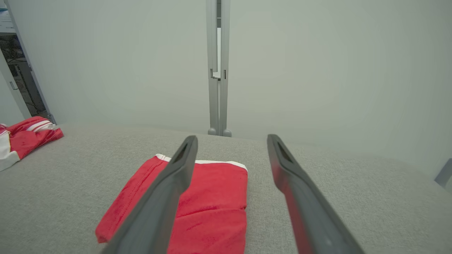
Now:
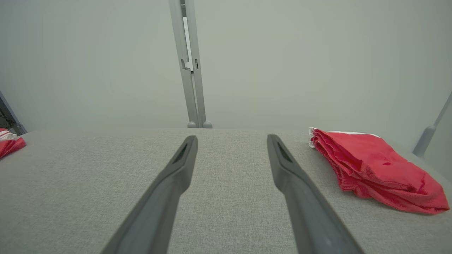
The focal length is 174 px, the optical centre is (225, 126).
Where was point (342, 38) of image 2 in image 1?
[372, 61]
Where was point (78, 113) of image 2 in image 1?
[106, 109]
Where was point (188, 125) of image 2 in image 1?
[208, 131]
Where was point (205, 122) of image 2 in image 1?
[225, 130]
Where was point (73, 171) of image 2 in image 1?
[111, 166]
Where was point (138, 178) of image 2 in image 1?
hidden
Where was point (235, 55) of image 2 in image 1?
[262, 69]
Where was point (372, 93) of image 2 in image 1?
[397, 117]
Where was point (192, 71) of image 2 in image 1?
[219, 79]
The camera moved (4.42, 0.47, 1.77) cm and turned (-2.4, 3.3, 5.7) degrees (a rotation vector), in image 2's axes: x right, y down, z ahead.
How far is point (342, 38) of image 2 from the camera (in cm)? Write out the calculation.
In image 1: (372, 61)
Lens distortion: too large to triangulate
Depth ≈ 57.4 cm
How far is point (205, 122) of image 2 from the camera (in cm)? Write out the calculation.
In image 1: (225, 130)
Lens distortion: small
Without the rotation = (225, 130) rotated by (2.4, -3.3, -5.7) degrees = (215, 123)
Disparity in x = 215 - 205 = 10 px
Pixels from centre = 215 - 225 = -10 px
Depth = (focal length * move right - pixels from centre * move ahead) / disparity = (174 * 4.42 - (-10) * 1.77) / 10 = (769.08 - (-17.7)) / 10 = 786.78 / 10 = 78.7 cm
